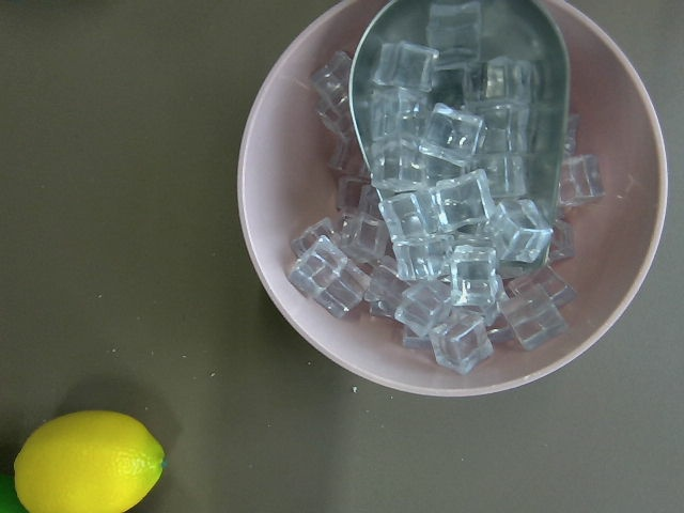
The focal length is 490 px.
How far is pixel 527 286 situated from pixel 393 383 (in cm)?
8.7

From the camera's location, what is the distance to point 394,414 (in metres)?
0.34

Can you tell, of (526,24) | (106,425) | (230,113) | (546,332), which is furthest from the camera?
(230,113)

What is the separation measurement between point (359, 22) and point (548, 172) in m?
0.12

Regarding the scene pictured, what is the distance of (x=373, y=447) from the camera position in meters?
0.34

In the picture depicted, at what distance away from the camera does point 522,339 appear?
257 mm

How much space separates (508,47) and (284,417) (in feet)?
0.87

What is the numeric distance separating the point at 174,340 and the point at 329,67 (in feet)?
0.70

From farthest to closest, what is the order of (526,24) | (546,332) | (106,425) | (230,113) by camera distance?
(230,113), (106,425), (546,332), (526,24)

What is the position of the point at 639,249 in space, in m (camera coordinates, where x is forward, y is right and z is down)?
(0.234, 0.140, -0.003)

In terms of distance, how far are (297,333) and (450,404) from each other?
114mm

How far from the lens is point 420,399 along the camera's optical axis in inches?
13.18

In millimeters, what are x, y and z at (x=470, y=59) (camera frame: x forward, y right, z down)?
(244, 63, -97)

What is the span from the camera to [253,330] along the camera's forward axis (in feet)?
1.13

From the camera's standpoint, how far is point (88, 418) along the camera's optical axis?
1.042 ft

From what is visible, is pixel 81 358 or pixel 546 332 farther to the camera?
pixel 81 358

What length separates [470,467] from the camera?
332 mm

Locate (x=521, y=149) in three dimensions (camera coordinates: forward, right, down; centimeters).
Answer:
(24.5, 8.8, -5.3)

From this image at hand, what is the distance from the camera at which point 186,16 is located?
34.5cm

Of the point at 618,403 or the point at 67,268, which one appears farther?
the point at 67,268

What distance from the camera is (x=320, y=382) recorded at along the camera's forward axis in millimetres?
341

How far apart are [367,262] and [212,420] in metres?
0.17

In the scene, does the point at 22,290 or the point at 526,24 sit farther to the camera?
the point at 22,290
